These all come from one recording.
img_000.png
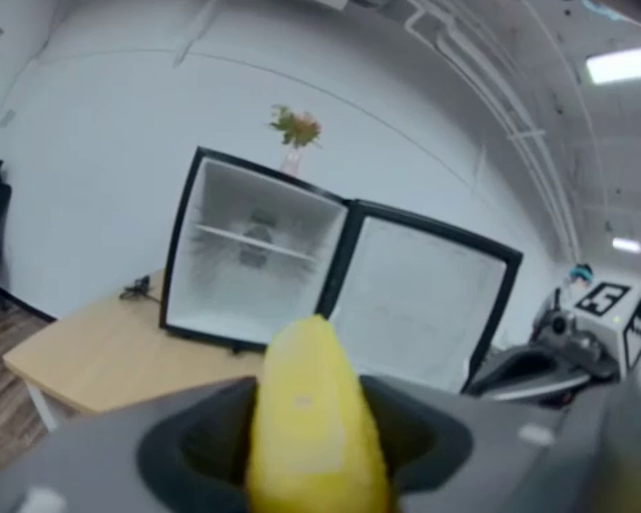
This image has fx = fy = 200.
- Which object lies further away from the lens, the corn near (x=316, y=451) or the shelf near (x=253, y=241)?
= shelf
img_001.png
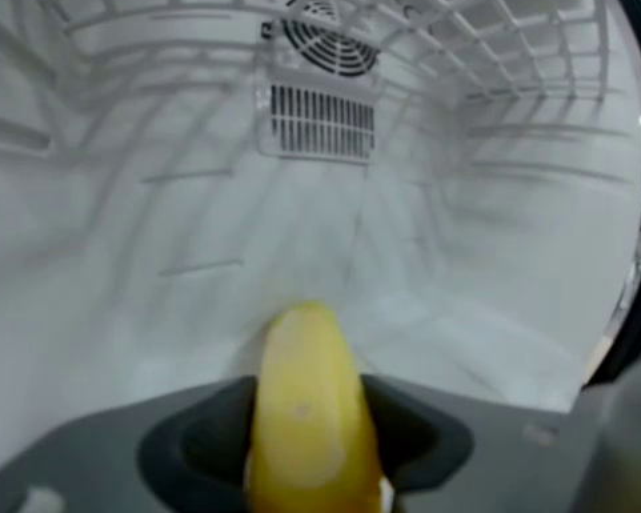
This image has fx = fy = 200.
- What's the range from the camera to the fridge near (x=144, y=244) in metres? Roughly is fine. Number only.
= 0.09
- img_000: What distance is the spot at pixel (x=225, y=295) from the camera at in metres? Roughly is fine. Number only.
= 0.63
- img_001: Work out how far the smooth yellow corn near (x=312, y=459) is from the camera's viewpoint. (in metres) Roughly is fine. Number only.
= 0.05
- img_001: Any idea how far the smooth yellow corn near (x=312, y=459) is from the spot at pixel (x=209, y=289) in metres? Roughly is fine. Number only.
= 0.11
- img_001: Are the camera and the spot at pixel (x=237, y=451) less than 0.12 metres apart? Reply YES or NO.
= YES
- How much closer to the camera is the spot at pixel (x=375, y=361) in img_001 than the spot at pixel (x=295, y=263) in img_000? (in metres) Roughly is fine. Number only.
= 0.57
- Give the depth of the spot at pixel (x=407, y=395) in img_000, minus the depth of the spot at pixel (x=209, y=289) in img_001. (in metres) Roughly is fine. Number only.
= -0.04
